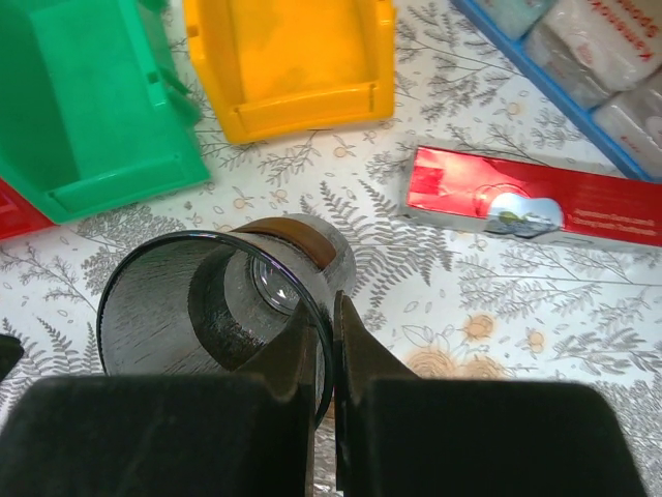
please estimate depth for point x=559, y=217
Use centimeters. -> 26.3 centimeters
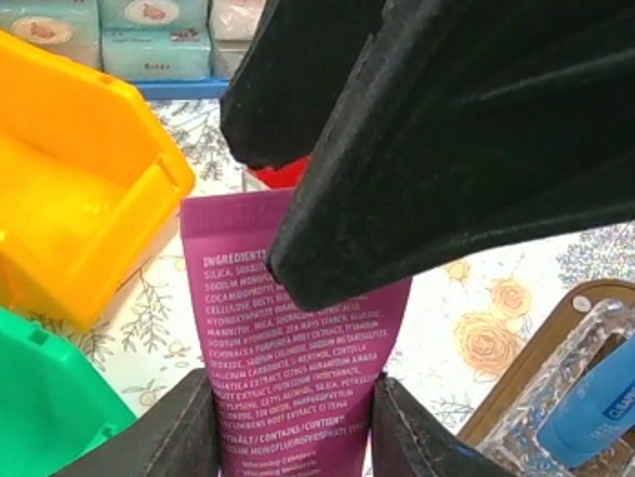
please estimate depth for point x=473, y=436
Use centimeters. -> 36.3 centimeters
